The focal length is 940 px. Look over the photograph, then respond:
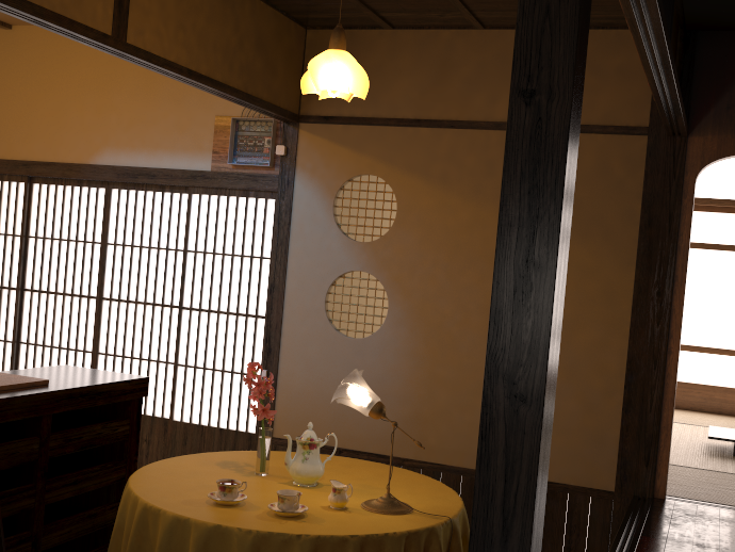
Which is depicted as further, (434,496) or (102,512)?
(102,512)

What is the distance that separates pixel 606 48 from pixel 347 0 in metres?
1.48

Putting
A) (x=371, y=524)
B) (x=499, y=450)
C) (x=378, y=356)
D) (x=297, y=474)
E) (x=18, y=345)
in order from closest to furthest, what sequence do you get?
(x=499, y=450), (x=371, y=524), (x=297, y=474), (x=378, y=356), (x=18, y=345)

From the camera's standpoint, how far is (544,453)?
1.59m

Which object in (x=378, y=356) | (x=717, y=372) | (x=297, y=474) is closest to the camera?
(x=297, y=474)

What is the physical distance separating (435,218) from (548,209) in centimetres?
414

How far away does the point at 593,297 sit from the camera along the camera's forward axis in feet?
17.5

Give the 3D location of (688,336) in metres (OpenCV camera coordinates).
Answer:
(4.47, 0.84, 13.04)

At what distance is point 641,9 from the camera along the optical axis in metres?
2.86

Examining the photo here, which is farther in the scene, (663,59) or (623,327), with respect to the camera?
(623,327)

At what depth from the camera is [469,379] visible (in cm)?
557

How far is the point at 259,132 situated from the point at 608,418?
2.79 m

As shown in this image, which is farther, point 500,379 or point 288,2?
point 288,2

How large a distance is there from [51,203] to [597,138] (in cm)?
576

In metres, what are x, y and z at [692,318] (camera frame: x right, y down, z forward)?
(4.52, 0.59, 13.03)

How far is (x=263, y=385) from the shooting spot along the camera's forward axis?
3.90 m

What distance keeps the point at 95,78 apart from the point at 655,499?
4.54 m

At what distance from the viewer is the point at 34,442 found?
12.5 feet

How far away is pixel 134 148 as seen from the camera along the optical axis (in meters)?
6.43

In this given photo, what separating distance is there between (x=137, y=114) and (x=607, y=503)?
3.92m

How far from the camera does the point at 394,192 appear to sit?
5764 mm

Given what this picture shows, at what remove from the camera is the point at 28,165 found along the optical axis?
6728 mm

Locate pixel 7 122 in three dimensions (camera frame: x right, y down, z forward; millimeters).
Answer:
(-2566, -1099, 6809)
